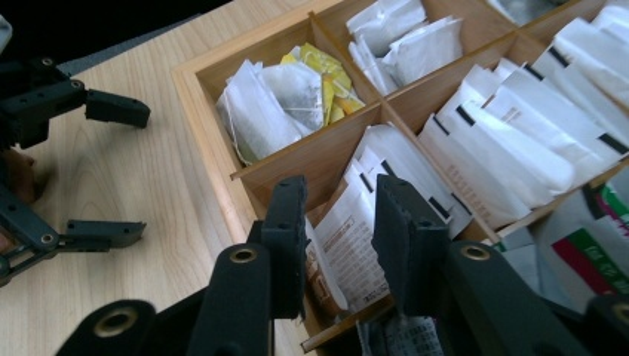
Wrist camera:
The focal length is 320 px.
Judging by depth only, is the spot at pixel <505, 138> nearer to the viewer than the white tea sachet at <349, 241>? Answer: yes
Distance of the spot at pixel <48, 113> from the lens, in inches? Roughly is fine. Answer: It's 8 in away.
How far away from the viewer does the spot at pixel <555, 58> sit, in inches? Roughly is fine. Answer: It's 5 in away.
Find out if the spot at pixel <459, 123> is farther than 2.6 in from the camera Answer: yes
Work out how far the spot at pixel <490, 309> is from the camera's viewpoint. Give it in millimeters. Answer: The depth is 52 mm.
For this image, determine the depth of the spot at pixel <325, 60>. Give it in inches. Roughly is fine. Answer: About 6 in from the camera.
